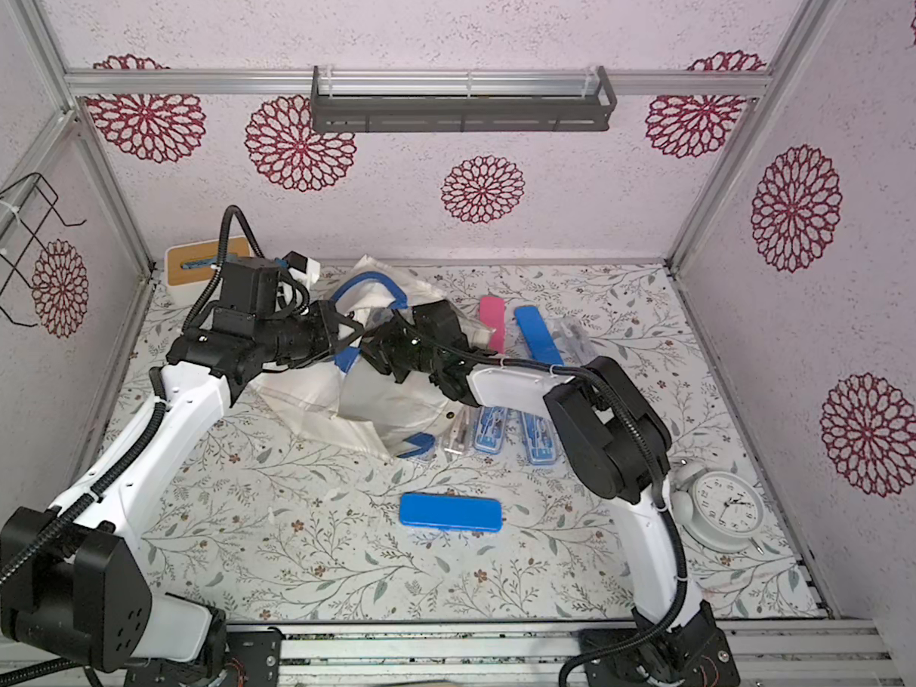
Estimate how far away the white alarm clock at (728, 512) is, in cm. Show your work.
Endpoints: (721, 552), (734, 473)
Real size: about 12.1 cm
Size in pixels = sqrt((734 - 721)^2 + (552 - 473)^2) = 80 px
Focal length: about 560 px
Depth = focal length * real size / size in pixels = 560 * 12.1 / 80 = 84.7 cm
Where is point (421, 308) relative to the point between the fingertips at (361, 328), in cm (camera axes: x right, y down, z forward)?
8.8, -2.9, 4.6
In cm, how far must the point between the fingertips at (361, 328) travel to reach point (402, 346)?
12.0
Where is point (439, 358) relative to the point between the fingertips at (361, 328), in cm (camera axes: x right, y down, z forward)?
11.3, 4.5, 2.2
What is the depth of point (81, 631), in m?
0.418
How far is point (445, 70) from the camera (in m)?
0.944
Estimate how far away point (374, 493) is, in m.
0.916
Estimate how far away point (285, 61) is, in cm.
93.8
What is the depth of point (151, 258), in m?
1.268
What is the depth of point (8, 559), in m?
0.419
